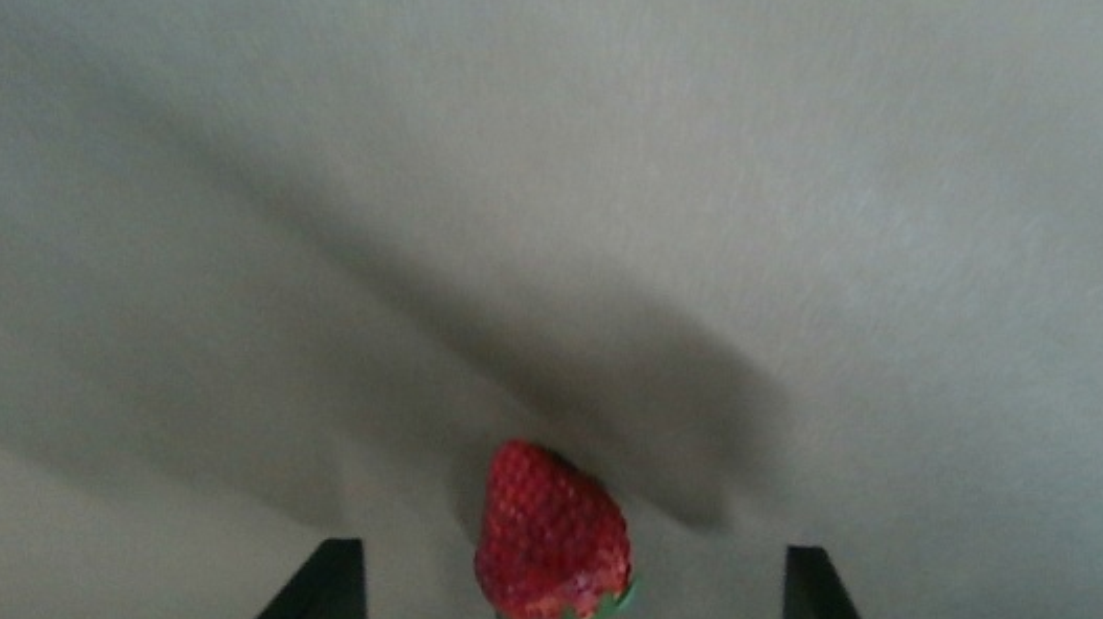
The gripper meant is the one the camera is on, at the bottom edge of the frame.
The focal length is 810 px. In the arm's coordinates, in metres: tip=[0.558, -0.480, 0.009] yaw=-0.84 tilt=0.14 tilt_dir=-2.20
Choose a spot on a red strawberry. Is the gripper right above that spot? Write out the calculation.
Red strawberry: at (551, 555)
Where the gripper would land: (575, 599)
Offset right in the picture ≈ -0.004 m
Offset up in the picture ≈ 0.014 m
Picture right, in the arm's axes = (cos(yaw), sin(yaw)) = (cos(-0.84), sin(-0.84)) = (0.667, -0.745)
Picture up, in the arm's axes = (-sin(yaw), cos(yaw)) = (0.745, 0.667)
Move = offset right × picture right + offset up × picture up = -0.004 × (0.667, -0.745) + 0.014 × (0.745, 0.667) = (0.008, 0.012) m
Goal = tip + move = (0.558, -0.480) + (0.008, 0.012) = (0.566, -0.468) m
Length of the move = √(0.008² + 0.012²) = 0.014 m
Lined up (within 0.02 m)? 0.014 < 0.02, so yes
